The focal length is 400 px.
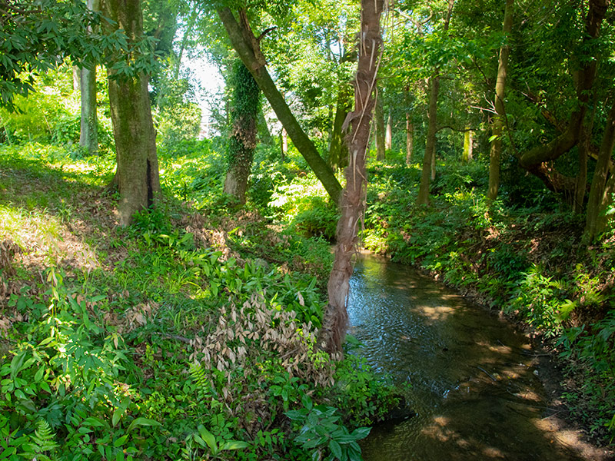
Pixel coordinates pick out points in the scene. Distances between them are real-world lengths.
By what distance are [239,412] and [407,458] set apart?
1.81m

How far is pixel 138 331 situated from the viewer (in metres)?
4.00

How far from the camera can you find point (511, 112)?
1112cm

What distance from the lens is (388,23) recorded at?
412cm

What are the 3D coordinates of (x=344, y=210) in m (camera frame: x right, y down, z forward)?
(0.40, -0.22, 4.34)

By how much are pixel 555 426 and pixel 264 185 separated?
12075 mm

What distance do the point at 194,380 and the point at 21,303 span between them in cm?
172

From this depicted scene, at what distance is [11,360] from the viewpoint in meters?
3.22

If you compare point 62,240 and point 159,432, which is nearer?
point 159,432

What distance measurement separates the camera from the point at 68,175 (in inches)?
316

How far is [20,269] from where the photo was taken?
427cm

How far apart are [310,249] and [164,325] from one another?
14.5 feet

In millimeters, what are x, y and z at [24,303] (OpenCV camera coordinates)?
(-2594, 665, 3678)

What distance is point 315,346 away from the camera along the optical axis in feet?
14.9

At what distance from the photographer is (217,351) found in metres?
4.02

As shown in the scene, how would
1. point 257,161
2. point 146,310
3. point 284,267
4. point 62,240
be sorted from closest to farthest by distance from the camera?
point 146,310 < point 62,240 < point 284,267 < point 257,161

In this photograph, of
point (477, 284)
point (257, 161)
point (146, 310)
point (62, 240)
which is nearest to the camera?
point (146, 310)

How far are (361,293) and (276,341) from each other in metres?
5.28

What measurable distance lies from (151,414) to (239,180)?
338 inches

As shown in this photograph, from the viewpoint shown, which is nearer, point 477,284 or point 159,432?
point 159,432

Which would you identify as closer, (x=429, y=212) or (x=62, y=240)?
(x=62, y=240)

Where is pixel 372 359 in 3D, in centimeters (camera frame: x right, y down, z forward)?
(100, 197, 616)

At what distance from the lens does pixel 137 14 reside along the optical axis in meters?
6.32
